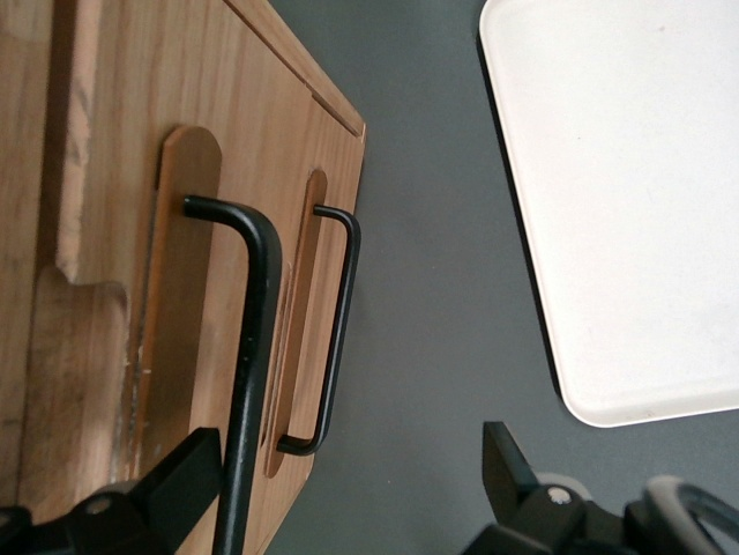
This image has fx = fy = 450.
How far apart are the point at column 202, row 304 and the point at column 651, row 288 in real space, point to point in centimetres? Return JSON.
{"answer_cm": 37.4}
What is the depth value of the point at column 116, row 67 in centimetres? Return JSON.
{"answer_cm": 10.2}
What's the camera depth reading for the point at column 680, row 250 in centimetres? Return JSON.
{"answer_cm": 37.2}
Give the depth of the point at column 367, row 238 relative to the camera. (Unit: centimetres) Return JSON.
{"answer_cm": 42.2}
